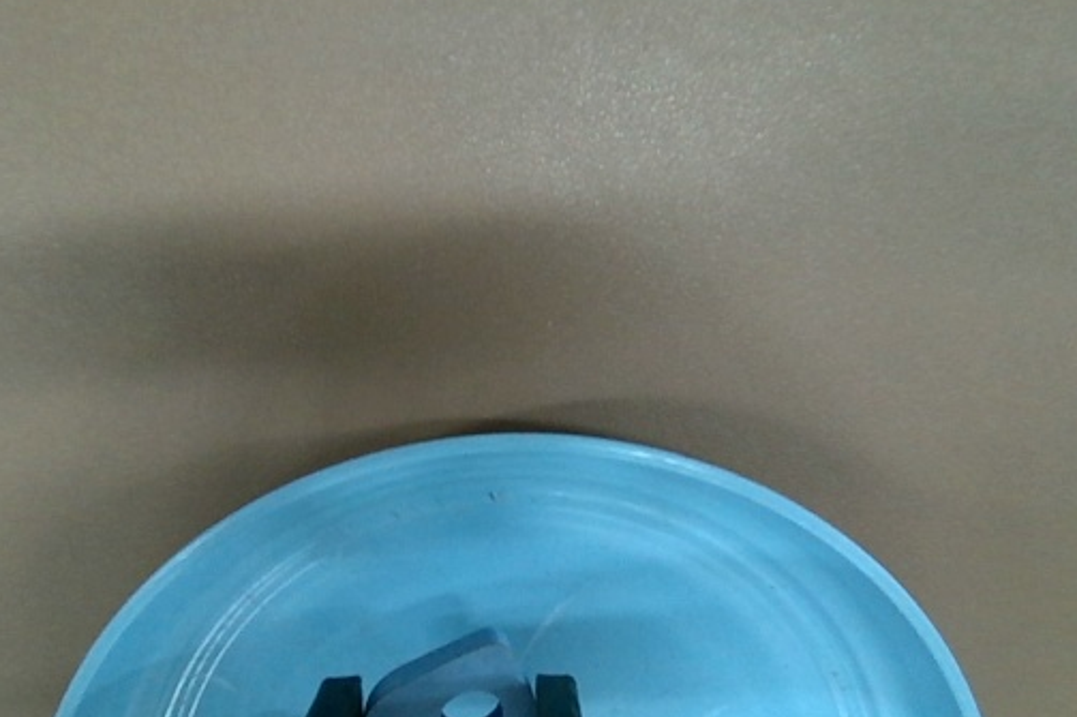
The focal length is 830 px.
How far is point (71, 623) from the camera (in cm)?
18.0
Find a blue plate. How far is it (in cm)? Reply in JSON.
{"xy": [737, 643], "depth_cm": 17.7}
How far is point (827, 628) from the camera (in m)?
0.172
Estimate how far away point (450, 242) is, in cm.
16.1
